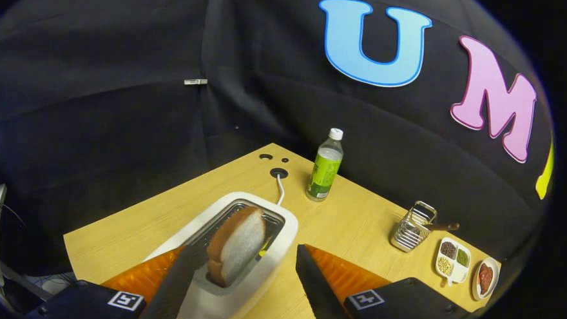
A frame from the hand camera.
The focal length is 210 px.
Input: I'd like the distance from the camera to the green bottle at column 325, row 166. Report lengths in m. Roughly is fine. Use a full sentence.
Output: Looking through the camera, the green bottle at column 325, row 166 is about 0.49 m away.
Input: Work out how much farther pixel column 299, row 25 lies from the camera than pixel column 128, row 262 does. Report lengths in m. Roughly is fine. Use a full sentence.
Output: The depth gap between pixel column 128, row 262 and the farther pixel column 299, row 25 is 0.28 m.
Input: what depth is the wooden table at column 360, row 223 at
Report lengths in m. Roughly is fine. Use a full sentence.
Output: The camera's distance to the wooden table at column 360, row 223 comes out to 0.49 m.
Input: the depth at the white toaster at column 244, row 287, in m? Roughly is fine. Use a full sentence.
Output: The scene depth at the white toaster at column 244, row 287 is 0.16 m.
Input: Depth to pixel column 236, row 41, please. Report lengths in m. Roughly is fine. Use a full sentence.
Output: The image puts pixel column 236, row 41 at a depth of 0.68 m.
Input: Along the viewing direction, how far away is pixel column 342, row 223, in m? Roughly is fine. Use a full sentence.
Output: From the lens, pixel column 342, row 223 is about 0.48 m away.
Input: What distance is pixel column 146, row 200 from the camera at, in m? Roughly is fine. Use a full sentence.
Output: Pixel column 146, row 200 appears at a camera distance of 0.45 m.
